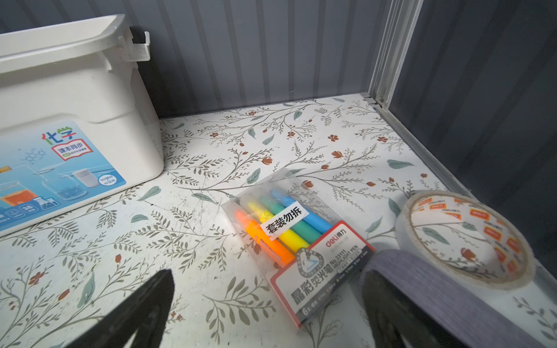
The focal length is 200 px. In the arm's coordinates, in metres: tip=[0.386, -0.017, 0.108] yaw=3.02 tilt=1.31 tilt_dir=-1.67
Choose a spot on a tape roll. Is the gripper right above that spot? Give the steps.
Tape roll: at (449, 228)
Going straight down, the gripper lands at: (274, 330)
Offset right in the image ≈ 0.184 m
Offset up in the image ≈ 0.073 m
Image right, in the arm's axes = (cos(yaw), sin(yaw)) = (cos(3.02), sin(3.02)) = (-0.993, 0.121)
Image up, in the arm's axes = (-sin(yaw), cos(yaw)) = (-0.121, -0.993)
Move = offset right · image right + offset up · image up = 0.184 · (-0.993, 0.121) + 0.073 · (-0.121, -0.993) = (-0.192, -0.050) m
Goal = tip + move = (0.386, -0.017) + (-0.192, -0.050) = (0.194, -0.067) m
Length of the move = √((-0.192)² + (-0.050)²) = 0.198 m
Lined up (within 0.02 m)? 0.198 ≥ 0.02, so no
